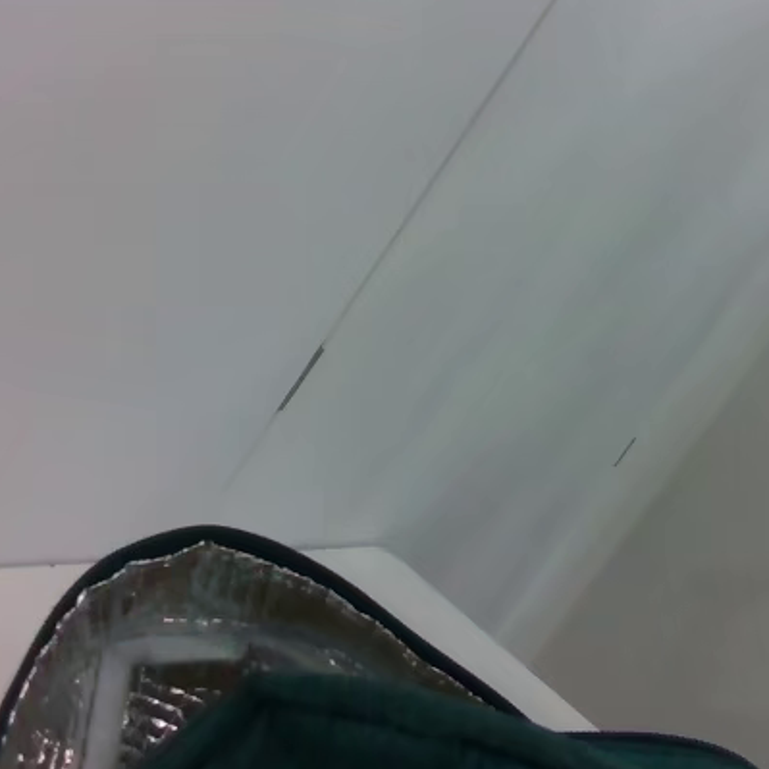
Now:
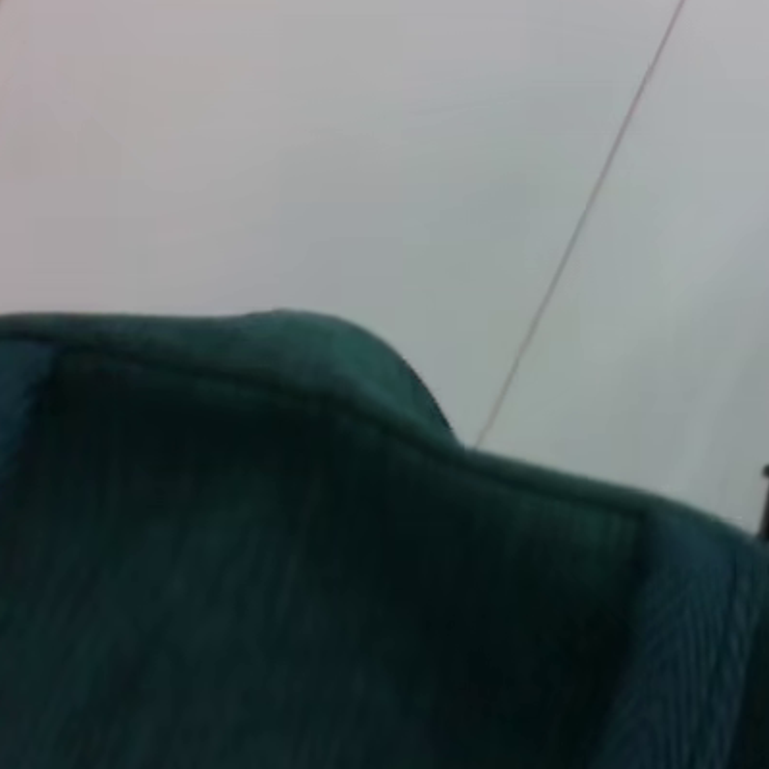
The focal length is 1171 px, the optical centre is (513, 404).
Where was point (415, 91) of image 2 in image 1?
out of view
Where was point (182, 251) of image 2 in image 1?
[65, 43]
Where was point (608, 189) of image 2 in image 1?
out of view
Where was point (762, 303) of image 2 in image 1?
[715, 92]
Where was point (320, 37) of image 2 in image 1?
out of view
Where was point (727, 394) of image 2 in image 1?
[654, 185]
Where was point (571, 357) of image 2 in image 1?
[507, 154]
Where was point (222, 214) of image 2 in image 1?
out of view
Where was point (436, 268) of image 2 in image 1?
[378, 60]
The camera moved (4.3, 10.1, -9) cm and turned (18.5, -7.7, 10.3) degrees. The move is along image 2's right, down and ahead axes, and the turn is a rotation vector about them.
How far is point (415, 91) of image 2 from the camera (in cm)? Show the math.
Match in image 1: out of view, so can't triangulate
Depth by eye ≈ 58.3 cm
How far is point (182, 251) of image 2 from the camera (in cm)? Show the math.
Match in image 1: (65, 43)
Lens distortion: small
With the camera's turn undone = (65, 43) rotated by (-18.5, 7.7, -10.3) degrees = (230, 502)
Disparity in y = 502 − 251 = 251 px
Pixels from centre = 502 − 404 = 98 px
Depth = (focal length × move down − pixels from centre × move ahead) / disparity = (1171 × 10.1 − 98 × (-9)) / 251 = (11827.1 − (-882)) / 251 = 12709.1 / 251 = 50.6 cm
